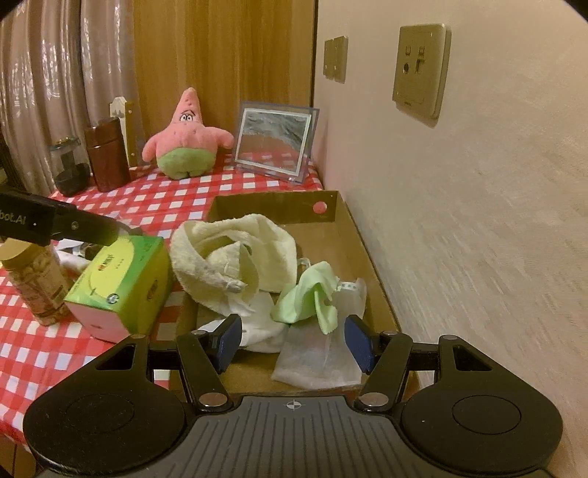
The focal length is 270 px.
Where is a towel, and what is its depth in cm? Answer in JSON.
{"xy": [225, 261], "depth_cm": 26.0}
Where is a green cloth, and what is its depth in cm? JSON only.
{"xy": [303, 301], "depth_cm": 28.2}
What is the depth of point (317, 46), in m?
0.56
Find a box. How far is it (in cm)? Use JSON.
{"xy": [117, 298], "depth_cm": 24.6}
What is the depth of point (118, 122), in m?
0.56
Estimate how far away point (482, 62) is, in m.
0.11
